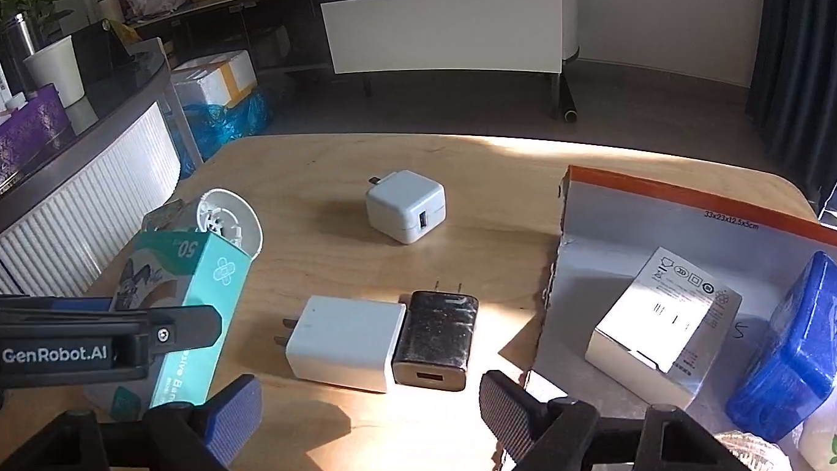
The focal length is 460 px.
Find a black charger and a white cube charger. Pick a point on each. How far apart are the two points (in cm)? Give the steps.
Black charger: pixel (435, 338), depth ≈ 20.2 cm
White cube charger: pixel (408, 214), depth ≈ 26.8 cm
Difference in the image plane ≈ 6.4 cm
Depth difference = 26.8 - 20.2 = 6.6 cm
Total distance = sqrt(difference in the image plane^2 + depth difference^2) = sqrt(6.4^2 + 6.6^2) = 9.2 cm
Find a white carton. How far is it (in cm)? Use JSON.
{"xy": [668, 326], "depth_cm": 17.1}
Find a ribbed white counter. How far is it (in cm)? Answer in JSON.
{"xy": [80, 234], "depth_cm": 50.6}
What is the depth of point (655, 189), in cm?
21.4
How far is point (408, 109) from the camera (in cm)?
126.1
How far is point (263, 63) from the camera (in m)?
1.299
